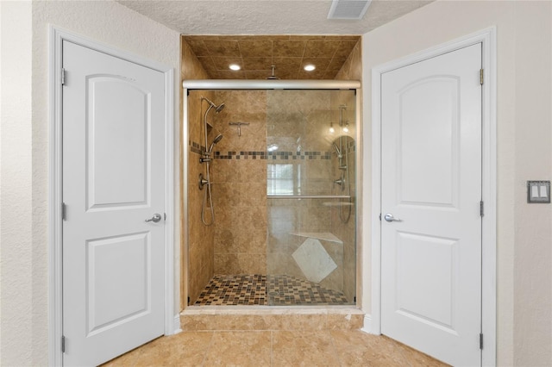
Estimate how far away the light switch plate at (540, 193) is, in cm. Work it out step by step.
Edge pixels: (526, 191), (550, 191)
Actual size ≈ 12.6 cm
Size in the image = 550 − 526 = 24 px
Focal length ≈ 270 px
Distance = focal length × actual size ÷ size in the image = 270 × 12.6 ÷ 24 = 141.8 cm
